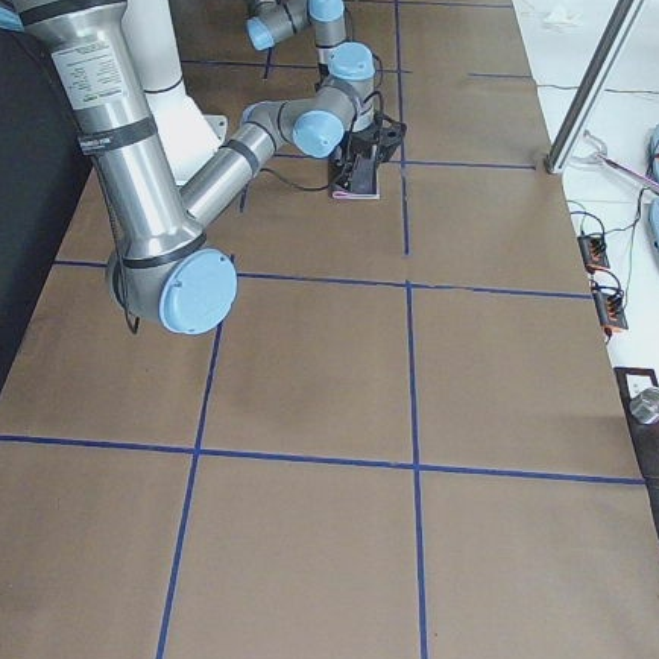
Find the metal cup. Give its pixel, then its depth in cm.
(649, 406), 107.9 cm
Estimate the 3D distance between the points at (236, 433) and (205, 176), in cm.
46.8
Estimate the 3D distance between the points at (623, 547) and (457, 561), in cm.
27.8
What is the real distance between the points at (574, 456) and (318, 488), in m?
0.469
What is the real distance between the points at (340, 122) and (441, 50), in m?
1.026
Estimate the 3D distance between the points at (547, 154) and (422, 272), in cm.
50.8
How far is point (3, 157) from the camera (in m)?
1.188
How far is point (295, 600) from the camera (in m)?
0.884
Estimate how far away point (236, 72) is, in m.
1.697
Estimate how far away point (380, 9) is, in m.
1.896
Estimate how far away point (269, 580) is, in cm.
90.1
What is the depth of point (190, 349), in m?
1.143
